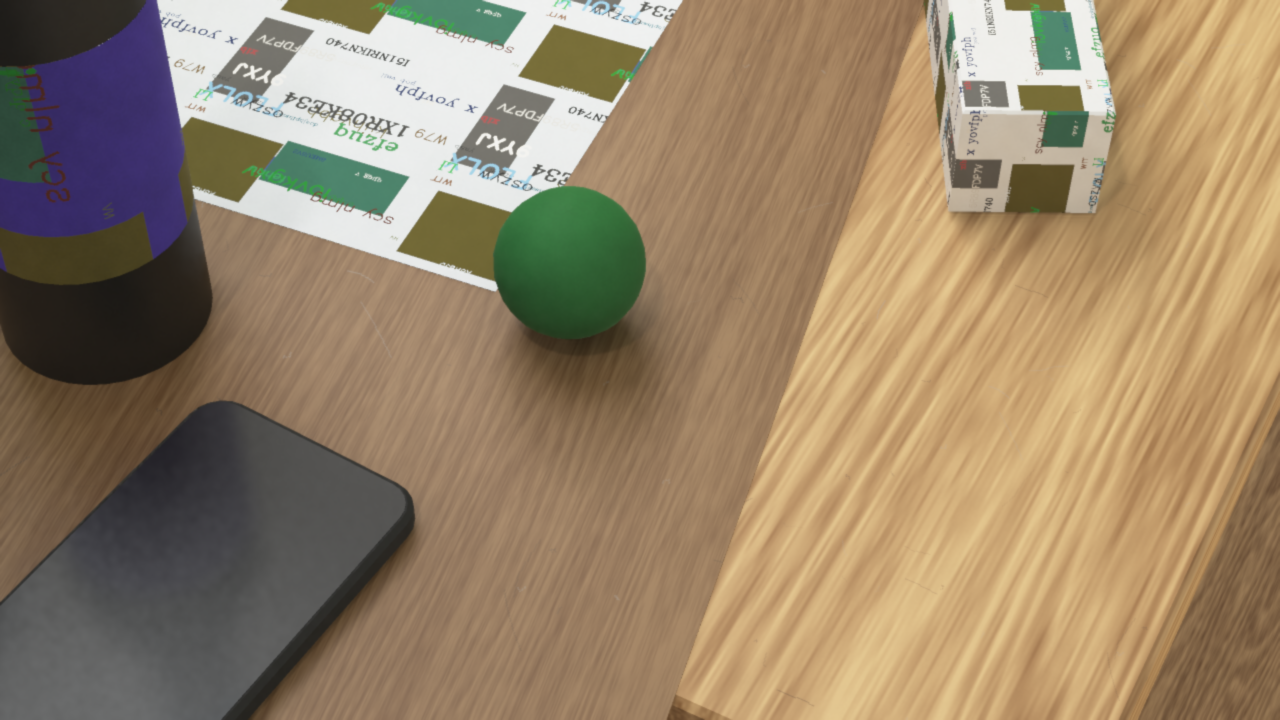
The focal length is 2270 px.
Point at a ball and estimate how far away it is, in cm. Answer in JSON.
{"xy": [569, 262], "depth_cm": 61.4}
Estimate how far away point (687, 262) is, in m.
0.666
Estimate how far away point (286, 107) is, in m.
0.711
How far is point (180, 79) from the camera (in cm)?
71.9
